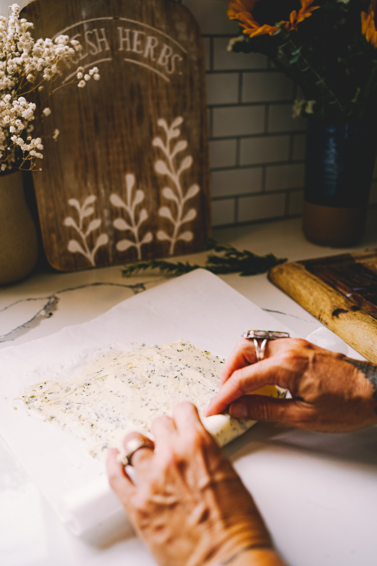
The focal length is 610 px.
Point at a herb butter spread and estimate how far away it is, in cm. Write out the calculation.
Pixel: (134, 394)
Edges: (27, 406), (219, 382)
Apparent size = sqrt((219 - 27)**2 + (406 - 382)**2) = 193 px
Real size ~ 16.5 cm
Depth = focal length * real size / apparent size = 610 * 16.5 / 193 = 52.2 cm
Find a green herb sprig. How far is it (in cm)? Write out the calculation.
Pixel: (212, 263)
Edges: (122, 269), (286, 259)
Apparent size = sqrt((286 - 122)**2 + (269 - 259)**2) = 164 px
Real size ~ 20.6 cm
Depth = focal length * real size / apparent size = 610 * 20.6 / 164 = 76.6 cm
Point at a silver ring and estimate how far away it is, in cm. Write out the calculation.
Pixel: (264, 338)
Edges: (242, 337), (288, 333)
Apparent size = sqrt((288 - 242)**2 + (337 - 333)**2) = 46 px
Real size ~ 3.8 cm
Depth = focal length * real size / apparent size = 610 * 3.8 / 46 = 50.4 cm
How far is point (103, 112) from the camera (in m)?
0.703
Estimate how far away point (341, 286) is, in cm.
66.8
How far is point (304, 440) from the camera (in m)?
0.487
